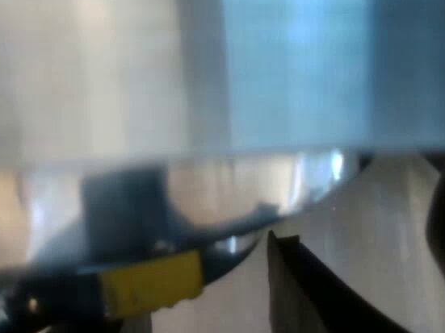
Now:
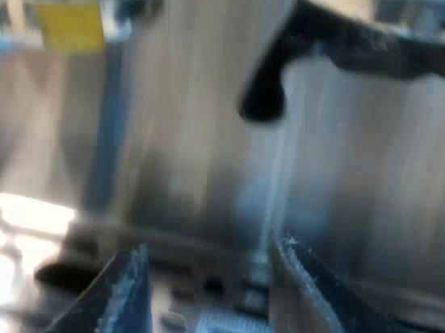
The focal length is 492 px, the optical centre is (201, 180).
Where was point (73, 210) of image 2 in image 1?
out of view
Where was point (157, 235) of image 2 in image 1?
out of view
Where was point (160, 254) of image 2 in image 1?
out of view
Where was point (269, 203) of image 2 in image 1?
out of view
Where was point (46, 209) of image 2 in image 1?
out of view
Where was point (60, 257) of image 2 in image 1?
out of view
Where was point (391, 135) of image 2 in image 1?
out of view
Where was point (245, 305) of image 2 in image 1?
out of view
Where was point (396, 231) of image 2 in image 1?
out of view
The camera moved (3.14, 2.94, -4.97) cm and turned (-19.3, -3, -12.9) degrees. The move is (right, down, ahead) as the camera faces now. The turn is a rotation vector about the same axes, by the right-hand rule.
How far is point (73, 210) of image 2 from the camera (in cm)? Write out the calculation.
In image 1: out of view, so can't triangulate
Depth by eye ≈ 26.8 cm
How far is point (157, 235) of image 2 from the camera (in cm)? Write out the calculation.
In image 1: out of view, so can't triangulate
Depth by eye ≈ 26.0 cm
